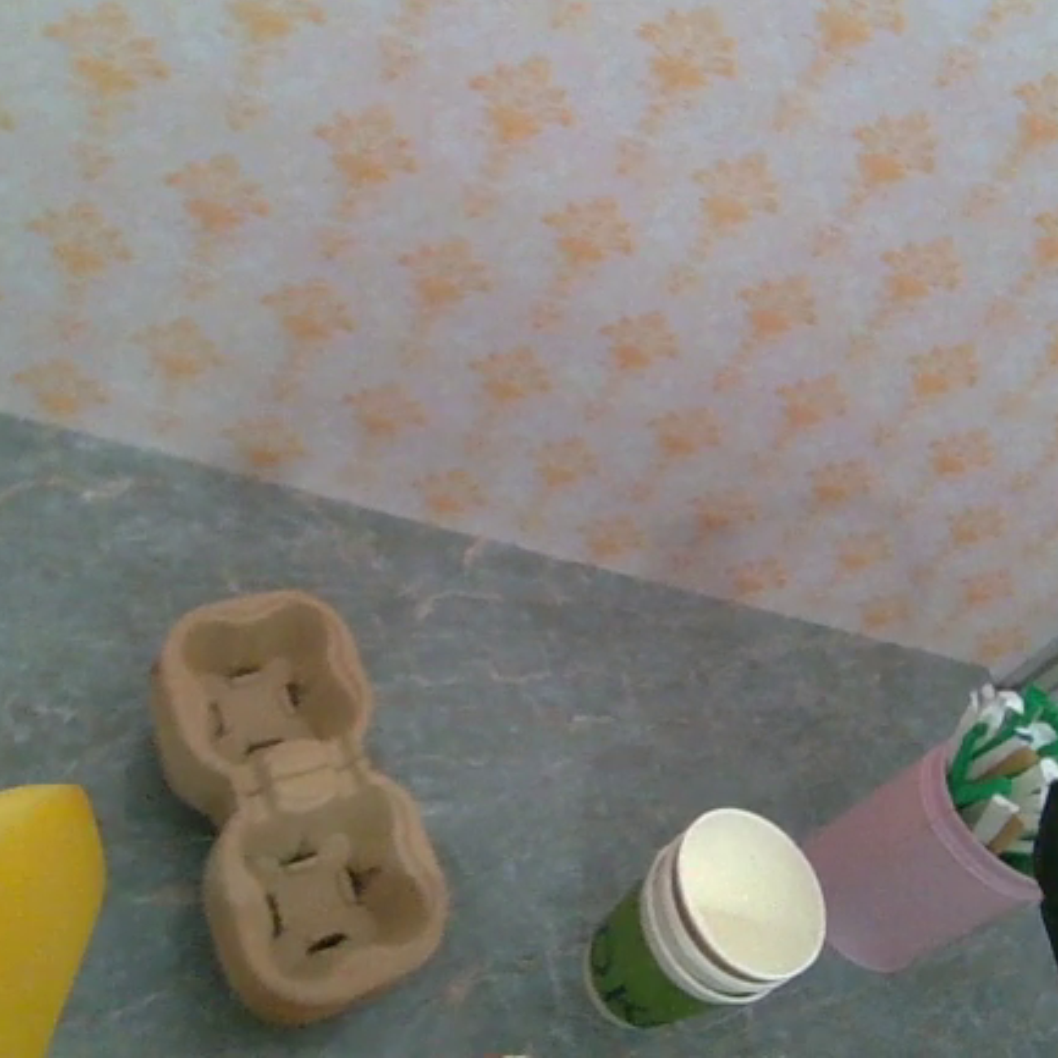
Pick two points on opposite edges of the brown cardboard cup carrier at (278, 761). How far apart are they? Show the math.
Physical size ~ 21.5 cm
Endpoints: (226, 602), (358, 1001)
Size in pixels = sqrt((358 - 226)**2 + (1001 - 602)**2) = 420 px
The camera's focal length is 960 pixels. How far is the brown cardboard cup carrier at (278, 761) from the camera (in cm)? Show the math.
Distance from the camera = focal length * physical size / size in pixels = 960 * 21.5 / 420 = 49.1 cm
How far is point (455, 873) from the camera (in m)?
0.587
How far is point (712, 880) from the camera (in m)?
0.492
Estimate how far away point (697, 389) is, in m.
0.694
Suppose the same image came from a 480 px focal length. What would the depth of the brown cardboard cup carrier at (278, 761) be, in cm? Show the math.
Distance from the camera = focal length * physical size / size in pixels = 480 * 21.5 / 420 = 24.6 cm
